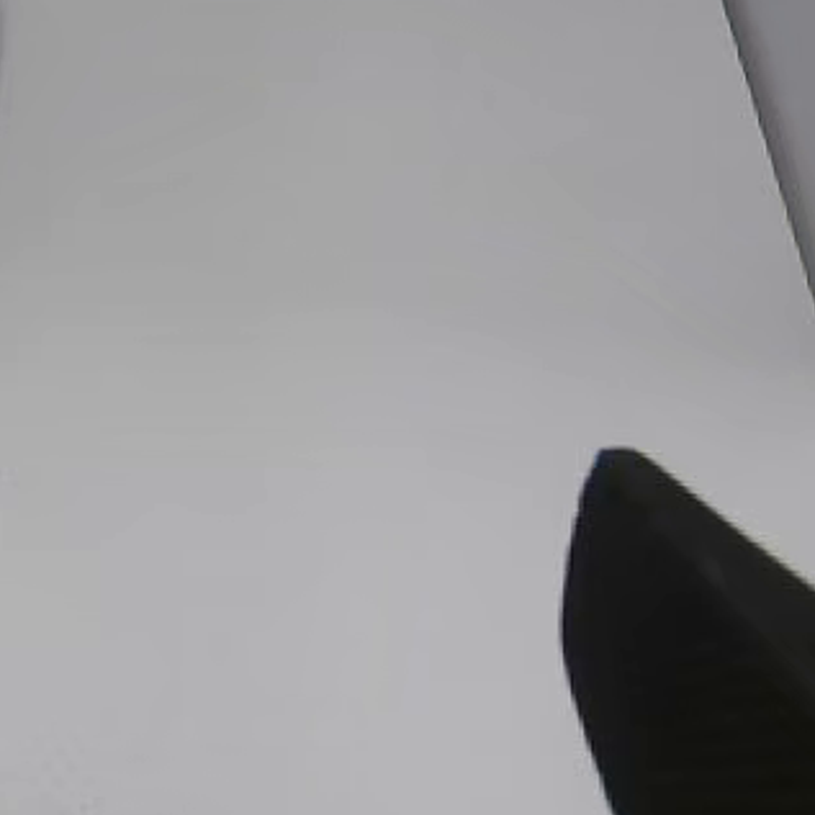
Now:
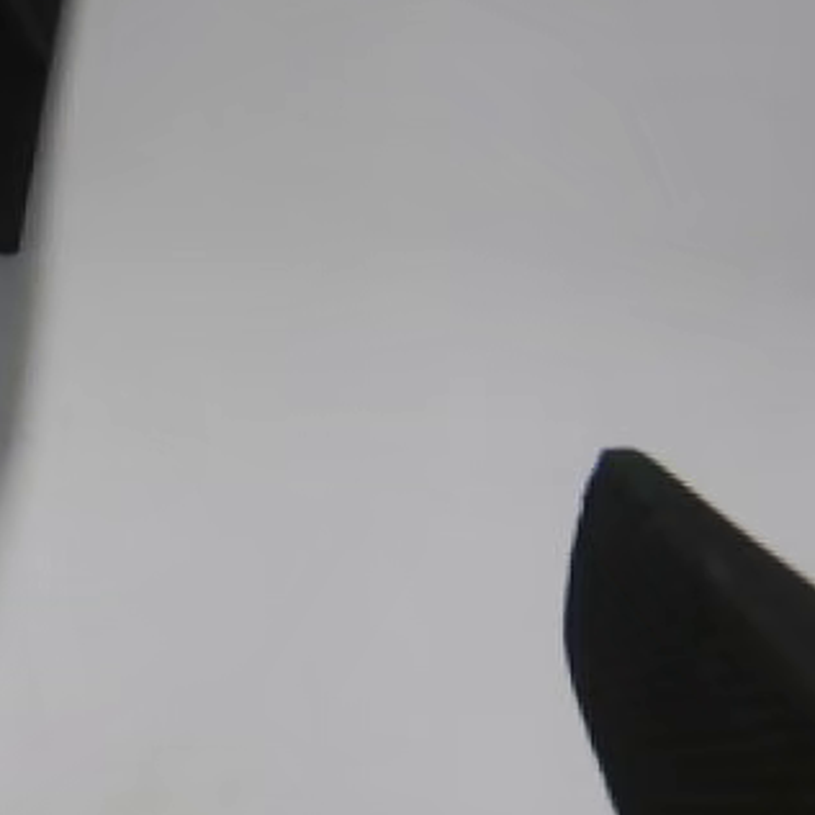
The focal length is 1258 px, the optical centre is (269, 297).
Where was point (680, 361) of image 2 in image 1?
[570, 428]
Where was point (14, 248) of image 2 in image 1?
out of view
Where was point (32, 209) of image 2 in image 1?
out of view
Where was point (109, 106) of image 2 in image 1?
[18, 182]
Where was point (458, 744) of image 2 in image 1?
[359, 808]
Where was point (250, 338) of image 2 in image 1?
[155, 407]
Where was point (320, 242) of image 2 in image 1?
[224, 315]
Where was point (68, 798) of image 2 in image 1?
out of view
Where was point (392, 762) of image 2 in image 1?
out of view
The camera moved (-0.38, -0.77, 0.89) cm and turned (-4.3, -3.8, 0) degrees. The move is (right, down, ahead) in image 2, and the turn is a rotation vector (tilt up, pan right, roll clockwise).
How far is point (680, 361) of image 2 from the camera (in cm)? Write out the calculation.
In image 1: (570, 428)
Lens distortion: small
Without the rotation = (570, 428) rotated by (4.3, 3.8, 0) degrees = (658, 335)
Shift in y = 335 - 361 = -26 px
Pixels from centre = 335 - 297 = 38 px
Depth = (focal length × move down - pixels from centre × move ahead) / shift = (1258 × (-0.77) - 38 × 0.89) / (-26) = (-968.66 - 33.82) / (-26) = -1002.48 / (-26) = 38.6 cm
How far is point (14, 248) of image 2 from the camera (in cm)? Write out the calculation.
In image 1: out of view, so can't triangulate
Depth ≈ 39.7 cm
